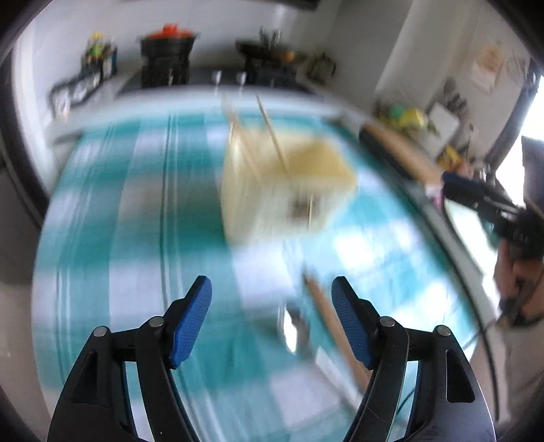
(1) Who's closer to the camera, pixel (260, 278) or pixel (177, 74)?
Solution: pixel (260, 278)
(2) Need the farther of pixel (176, 134) and pixel (312, 231) from the camera.
Solution: pixel (176, 134)
(3) Distance between pixel (260, 278) and pixel (158, 261) please
Solution: 141 mm
(4) What's the depth to pixel (158, 261)?
Solution: 253 mm
(5) I'd like the distance from the camera to pixel (251, 107).
Solution: 556 mm
(6) Find out if pixel (180, 234) is farther than 190 mm from the camera
Solution: yes
